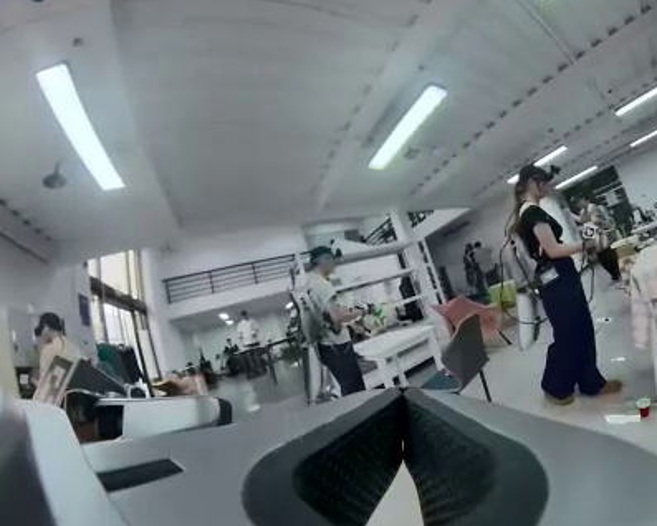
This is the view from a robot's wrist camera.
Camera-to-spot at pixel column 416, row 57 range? 1.46 m.
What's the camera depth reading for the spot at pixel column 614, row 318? 1.51 m.
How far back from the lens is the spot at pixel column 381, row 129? 2.50 m.
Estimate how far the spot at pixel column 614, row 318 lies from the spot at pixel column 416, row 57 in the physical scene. 3.23 m.
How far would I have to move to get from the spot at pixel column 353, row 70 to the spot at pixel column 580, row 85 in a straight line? 2.87 m.
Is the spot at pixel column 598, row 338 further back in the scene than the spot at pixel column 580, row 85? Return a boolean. False
